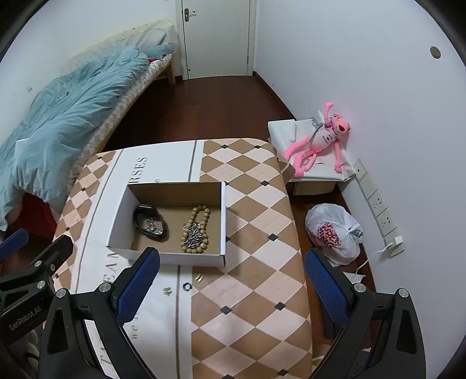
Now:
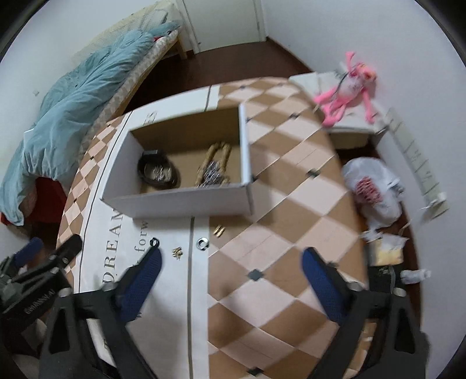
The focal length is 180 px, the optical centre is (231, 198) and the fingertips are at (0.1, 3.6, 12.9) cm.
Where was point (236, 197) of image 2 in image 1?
[214, 259]
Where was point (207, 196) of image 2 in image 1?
[192, 257]
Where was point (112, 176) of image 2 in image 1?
[115, 228]
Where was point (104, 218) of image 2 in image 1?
[100, 254]
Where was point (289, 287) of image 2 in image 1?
[250, 319]
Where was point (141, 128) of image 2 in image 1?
[138, 185]
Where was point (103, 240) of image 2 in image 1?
[100, 274]
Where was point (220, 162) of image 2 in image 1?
[201, 224]
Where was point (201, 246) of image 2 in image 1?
[186, 288]
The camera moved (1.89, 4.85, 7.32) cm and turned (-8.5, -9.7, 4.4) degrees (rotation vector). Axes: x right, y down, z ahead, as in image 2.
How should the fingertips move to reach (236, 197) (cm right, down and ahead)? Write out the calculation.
Match in image 1: (214, 259)
Lens distortion: too large to triangulate
Depth by eye: about 17.0 cm
Right of the camera = (x - centre x) * depth / focal length = (236 - 231) * 17.0 / 180 = 0.5 cm
Down from the camera = (y - centre y) * depth / focal length = (197 - 198) * 17.0 / 180 = -0.1 cm
From the fingertips = (right, down, depth) - fingertips = (0.5, -0.1, 17.0) - (0.1, 3.6, 12.9) = (0.4, -3.7, 4.1) cm
Would the fingertips close on that exact spot? no
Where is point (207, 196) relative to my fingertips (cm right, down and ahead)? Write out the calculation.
Match in image 1: (192, 257)
Lens distortion: too large to triangulate
Depth by eye: about 16.9 cm
Right of the camera = (x - centre x) * depth / focal length = (207 - 231) * 16.9 / 180 = -2.3 cm
Down from the camera = (y - centre y) * depth / focal length = (196 - 198) * 16.9 / 180 = -0.2 cm
From the fingertips = (right, down, depth) - fingertips = (-2.3, -0.2, 16.9) - (0.1, 3.6, 12.9) = (-2.4, -3.8, 4.0) cm
Would the fingertips close on that exact spot? no
